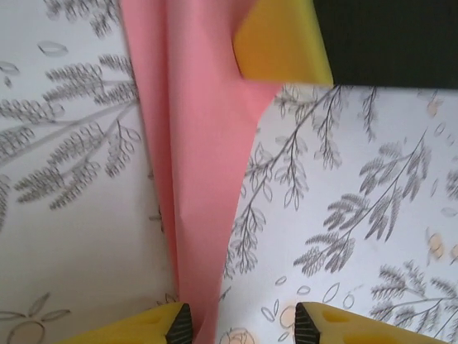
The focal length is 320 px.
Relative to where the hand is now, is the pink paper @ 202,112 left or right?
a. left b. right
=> a
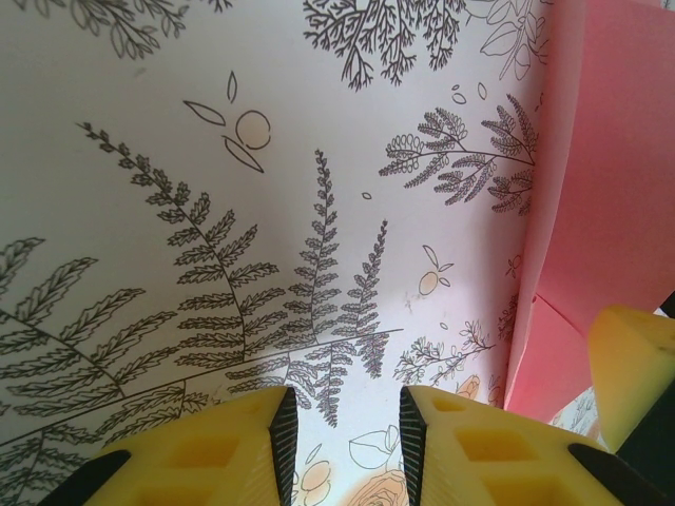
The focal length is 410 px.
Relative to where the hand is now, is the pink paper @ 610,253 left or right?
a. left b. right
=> b
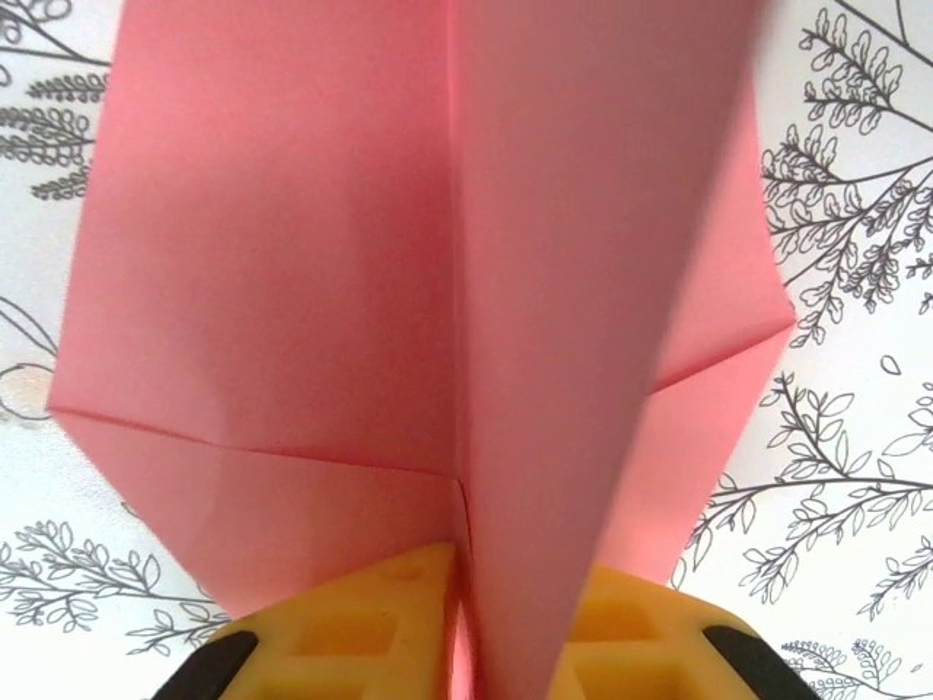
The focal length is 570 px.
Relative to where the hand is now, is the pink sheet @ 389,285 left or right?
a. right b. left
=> b
